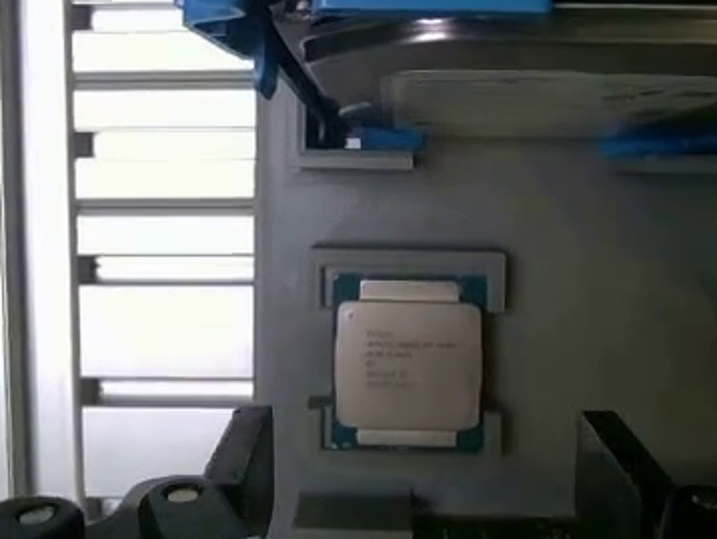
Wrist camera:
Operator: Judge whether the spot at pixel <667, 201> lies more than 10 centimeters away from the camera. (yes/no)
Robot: Yes.
